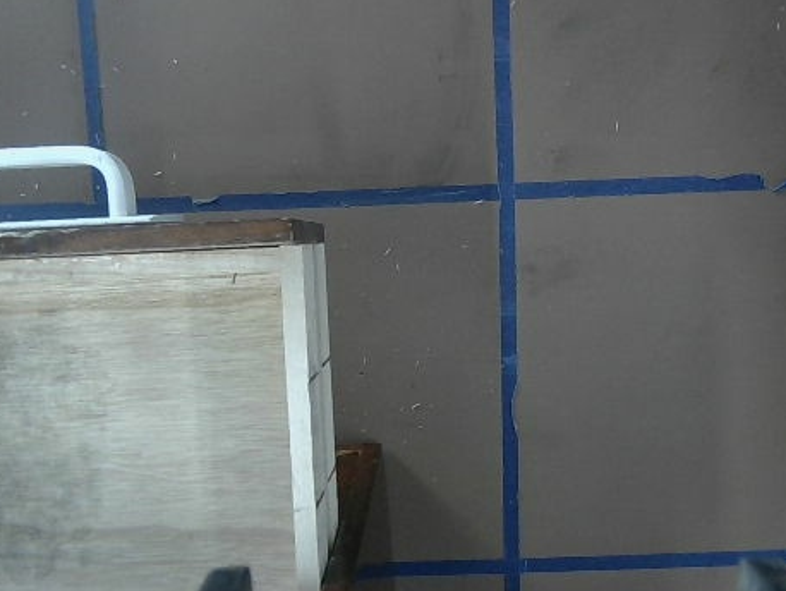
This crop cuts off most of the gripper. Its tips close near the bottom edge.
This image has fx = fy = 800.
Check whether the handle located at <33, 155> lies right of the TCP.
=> No
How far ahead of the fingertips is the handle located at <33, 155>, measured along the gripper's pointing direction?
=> About 0.179 m, forward only.
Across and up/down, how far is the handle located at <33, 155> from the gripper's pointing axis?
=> It's 0.178 m left and 0.097 m up.
